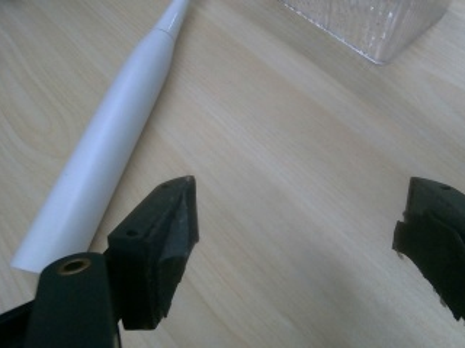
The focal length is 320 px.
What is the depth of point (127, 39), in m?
0.218
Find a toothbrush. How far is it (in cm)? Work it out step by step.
Position in the image: (64, 225)
Opposite edges: (87, 126), (131, 151)
Size in pixels = √((131 - 87)² + (151 - 126)²) = 51 px
Actual size ≈ 2.5 cm
Distance from the camera = focal length × actual size / size in pixels = 320 × 2.5 / 51 = 15.7 cm
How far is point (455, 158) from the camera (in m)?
0.174
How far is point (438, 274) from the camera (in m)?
0.083
